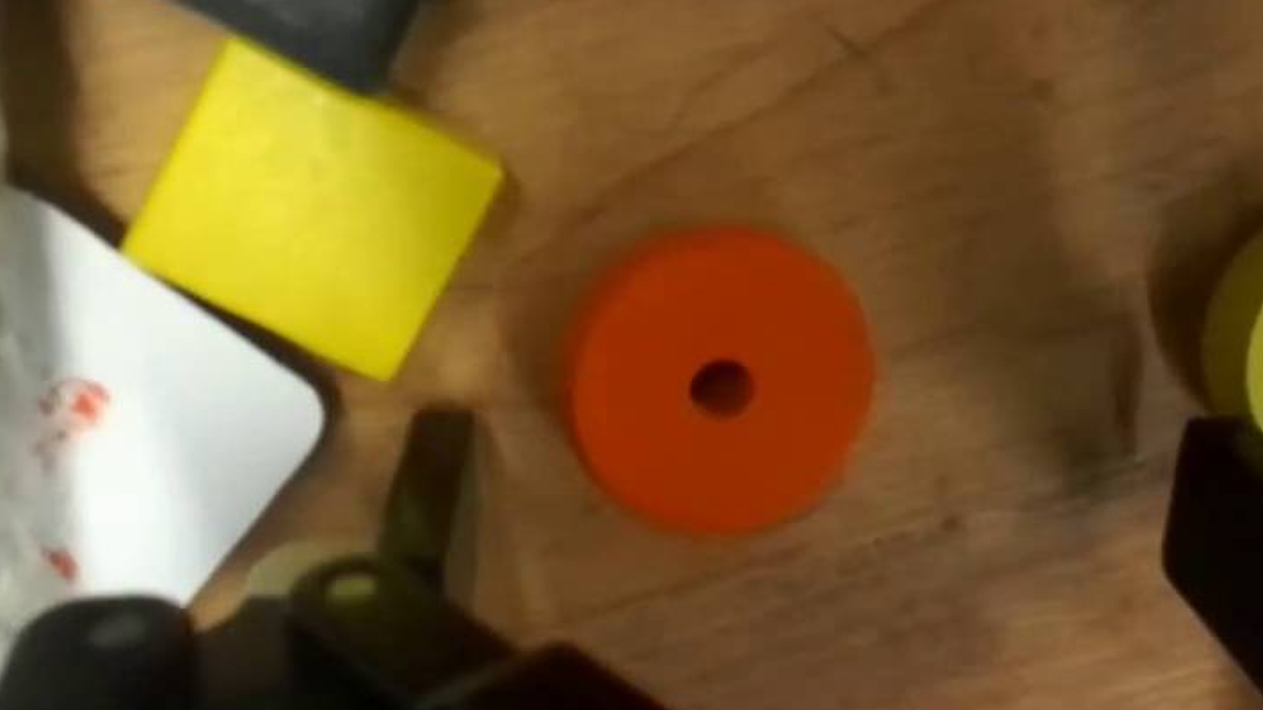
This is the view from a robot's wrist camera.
Question: The square yellow block @ (x=310, y=212) is the target. Which way does the round orange disc @ (x=719, y=454) have to move in the image to reach it, right or left?
(a) left
(b) right
Answer: a

Question: Is the square yellow block @ (x=310, y=212) too wide to fit between gripper fingers that open to 1 cm?
(a) No
(b) Yes
Answer: b

Question: Which vertical direction in the frame gets the square yellow block @ (x=310, y=212) over to the round orange disc @ (x=719, y=454)?
(a) down
(b) up
Answer: a

